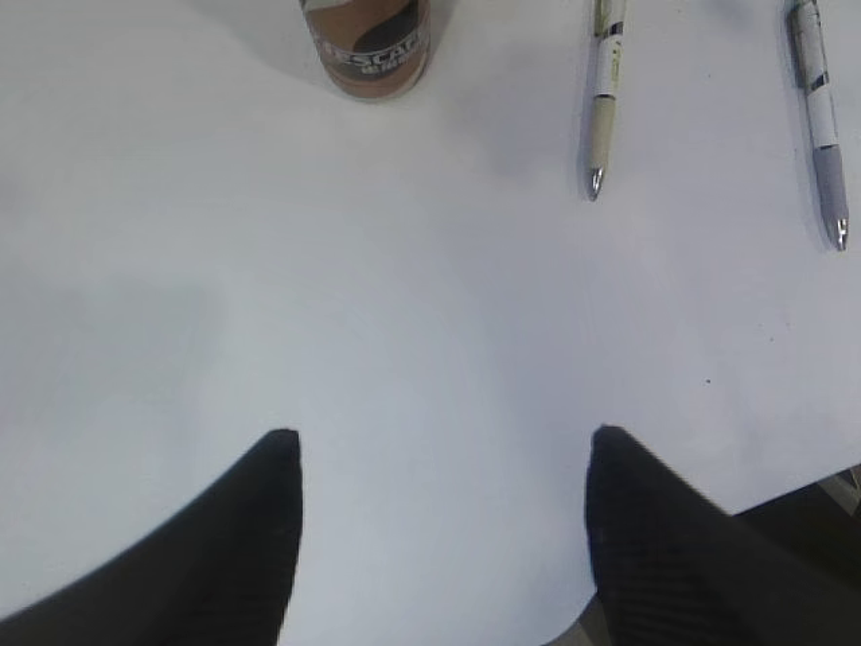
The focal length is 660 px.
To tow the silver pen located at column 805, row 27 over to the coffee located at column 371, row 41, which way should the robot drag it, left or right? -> Left.
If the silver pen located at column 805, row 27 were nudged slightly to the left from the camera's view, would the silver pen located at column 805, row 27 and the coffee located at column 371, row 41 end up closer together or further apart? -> Closer together.
